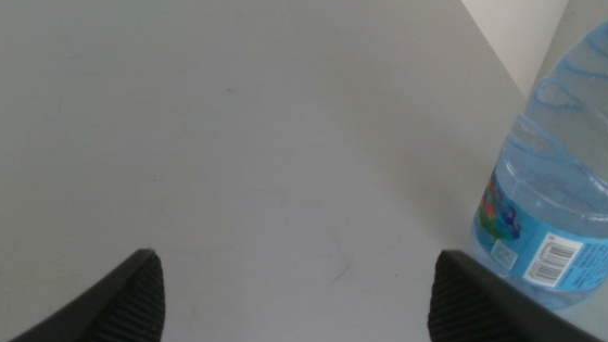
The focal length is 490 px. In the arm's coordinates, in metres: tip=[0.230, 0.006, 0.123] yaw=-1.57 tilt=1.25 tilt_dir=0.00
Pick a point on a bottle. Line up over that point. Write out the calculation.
Bottle: at (562, 174)
Spot straight below the gripper: below the image
Offset right in the image ≈ 0.108 m
Offset up in the image ≈ 0.076 m
Image right, in the arm's axes = (cos(yaw), sin(yaw)) = (cos(-1.57), sin(-1.57)) = (0.001, -1.000)
Image up, in the arm's axes = (-sin(yaw), cos(yaw)) = (1.000, 0.001)
Move = offset right × image right + offset up × image up = 0.108 × (0.001, -1.000) + 0.076 × (1.000, 0.001) = (0.076, -0.108) m
New position = tip + move = (0.230, 0.006) + (0.076, -0.108) = (0.306, -0.102) m
Distance to move = √(0.076² + (-0.108)²) = 0.132 m
Already lined up (within 0.02 m)? 0.132 ≥ 0.02, so no
